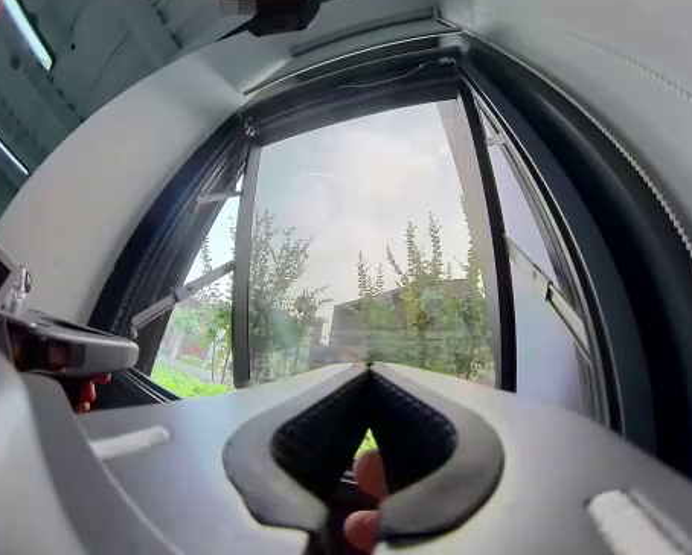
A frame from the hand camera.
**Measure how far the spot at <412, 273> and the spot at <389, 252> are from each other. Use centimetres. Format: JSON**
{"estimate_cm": 7}

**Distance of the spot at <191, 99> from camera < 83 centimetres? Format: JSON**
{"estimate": true}

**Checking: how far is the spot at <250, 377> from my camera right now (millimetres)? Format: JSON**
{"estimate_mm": 634}

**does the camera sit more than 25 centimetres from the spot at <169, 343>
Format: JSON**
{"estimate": true}

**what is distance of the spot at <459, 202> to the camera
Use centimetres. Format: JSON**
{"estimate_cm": 46}

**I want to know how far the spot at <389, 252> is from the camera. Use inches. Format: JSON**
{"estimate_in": 20}

